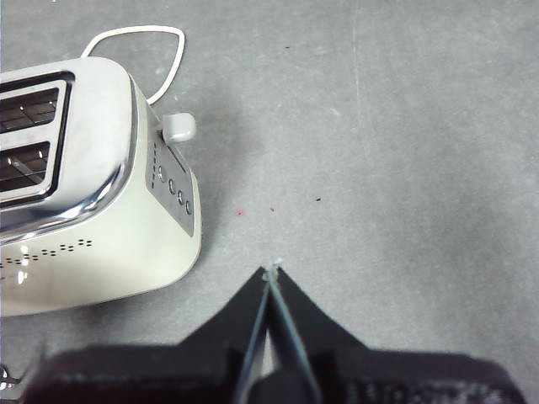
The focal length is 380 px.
Estimate how far from the lens the toaster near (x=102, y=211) is.
Answer: The camera is 9.8 in from the toaster.
The toaster is to the right of the end effector, true?
Answer: no
